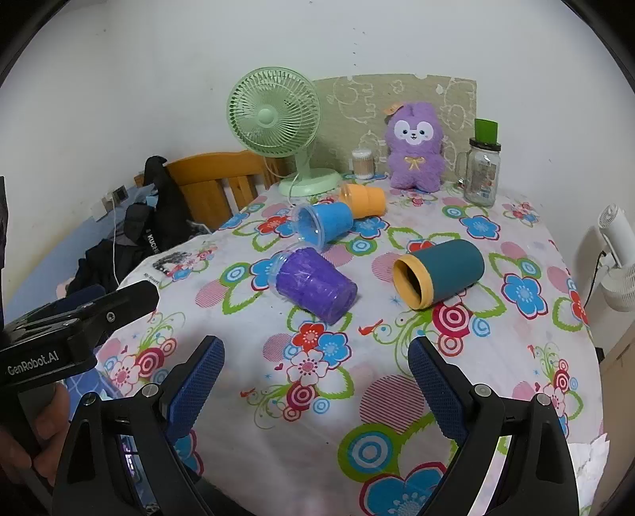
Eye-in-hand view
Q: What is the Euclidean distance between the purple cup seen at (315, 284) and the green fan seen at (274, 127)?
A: Around 14.9 in.
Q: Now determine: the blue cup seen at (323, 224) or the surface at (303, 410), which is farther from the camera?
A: I think the blue cup seen at (323, 224).
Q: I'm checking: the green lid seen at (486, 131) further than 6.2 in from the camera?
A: Yes.
